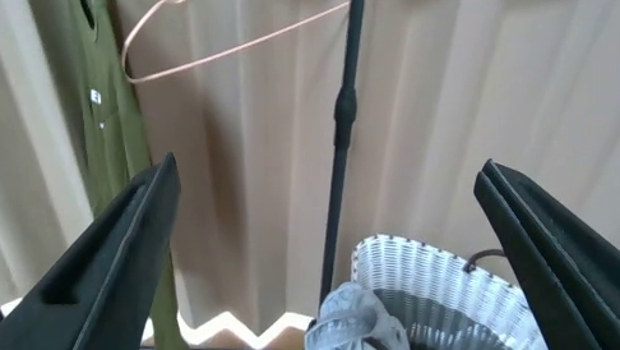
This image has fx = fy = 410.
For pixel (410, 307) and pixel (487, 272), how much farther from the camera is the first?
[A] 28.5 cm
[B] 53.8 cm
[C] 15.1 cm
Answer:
[C] 15.1 cm
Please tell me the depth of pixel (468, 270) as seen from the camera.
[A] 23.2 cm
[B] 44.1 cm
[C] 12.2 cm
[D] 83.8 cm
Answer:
[D] 83.8 cm
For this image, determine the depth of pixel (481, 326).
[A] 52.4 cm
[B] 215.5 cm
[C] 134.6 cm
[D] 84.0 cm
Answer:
[D] 84.0 cm
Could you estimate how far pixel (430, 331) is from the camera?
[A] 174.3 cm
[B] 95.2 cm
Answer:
[B] 95.2 cm
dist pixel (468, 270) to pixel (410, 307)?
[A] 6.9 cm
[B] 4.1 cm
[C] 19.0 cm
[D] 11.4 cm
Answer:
[C] 19.0 cm
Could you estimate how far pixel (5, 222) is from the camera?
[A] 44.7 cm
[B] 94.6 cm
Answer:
[B] 94.6 cm
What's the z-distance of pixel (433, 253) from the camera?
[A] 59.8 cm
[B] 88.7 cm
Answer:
[B] 88.7 cm
